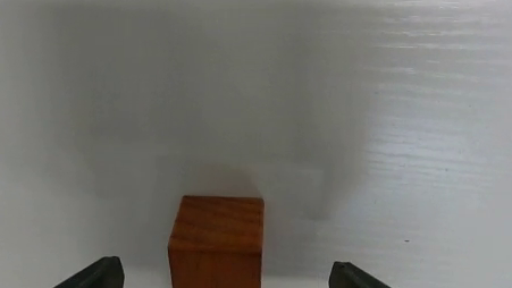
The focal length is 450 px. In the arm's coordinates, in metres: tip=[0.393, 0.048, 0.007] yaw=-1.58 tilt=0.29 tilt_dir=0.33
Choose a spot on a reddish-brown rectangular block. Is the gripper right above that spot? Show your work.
Reddish-brown rectangular block: pixel (218, 277)
Spot straight below the gripper: (222, 269)
Offset right in the image ≈ -0.001 m
Offset up in the image ≈ 0.002 m
Image right, in the arm's axes = (cos(yaw), sin(yaw)) = (cos(-1.58), sin(-1.58)) = (-0.009, -1.000)
Image up, in the arm's axes = (-sin(yaw), cos(yaw)) = (1.000, -0.009)
Move = offset right × image right + offset up × image up = -0.001 × (-0.009, -1.000) + 0.002 × (1.000, -0.009) = (0.002, 0.001) m
Goal = tip + move = (0.393, 0.048) + (0.002, 0.001) = (0.395, 0.049) m
Distance to move = √(0.002² + 0.001²) = 0.002 m
Lined up (within 0.02 m)? 0.002 < 0.02, so yes
